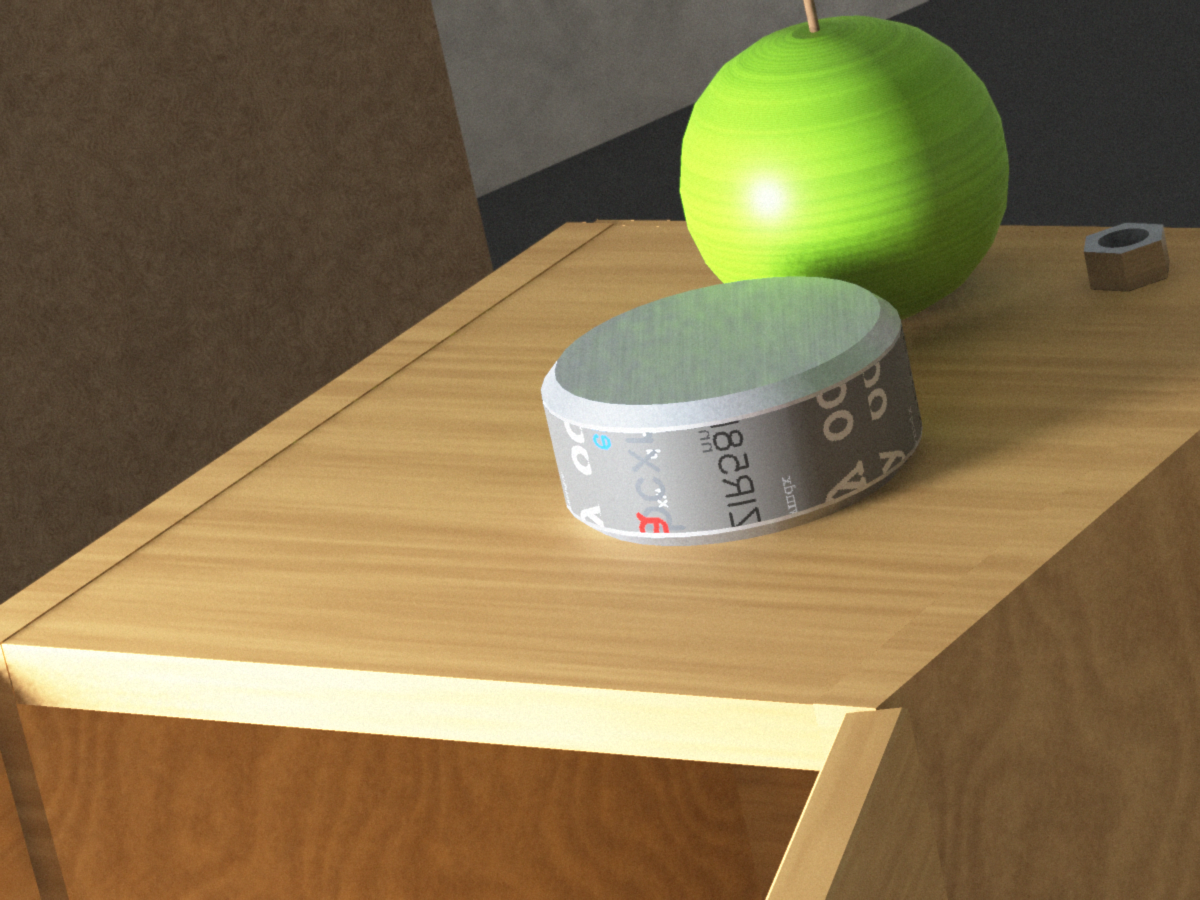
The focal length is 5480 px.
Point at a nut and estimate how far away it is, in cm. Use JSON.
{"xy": [1126, 257], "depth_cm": 134.0}
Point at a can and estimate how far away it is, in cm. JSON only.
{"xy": [732, 411], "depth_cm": 123.0}
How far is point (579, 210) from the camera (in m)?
5.61
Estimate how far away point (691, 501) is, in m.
1.24
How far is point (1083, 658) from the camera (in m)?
1.21
